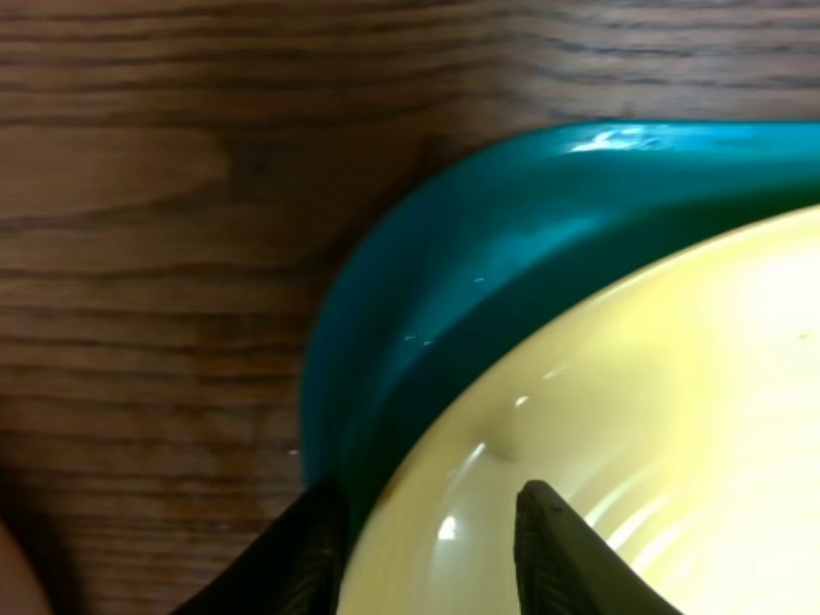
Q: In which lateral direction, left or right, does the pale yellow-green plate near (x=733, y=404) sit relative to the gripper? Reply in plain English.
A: Looks like right.
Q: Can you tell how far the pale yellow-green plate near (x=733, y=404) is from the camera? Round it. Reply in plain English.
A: I'd estimate 11 cm.
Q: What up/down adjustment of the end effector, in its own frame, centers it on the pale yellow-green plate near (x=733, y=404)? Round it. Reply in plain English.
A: Move 1 cm up.
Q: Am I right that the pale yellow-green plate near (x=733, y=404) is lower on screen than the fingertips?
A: No.
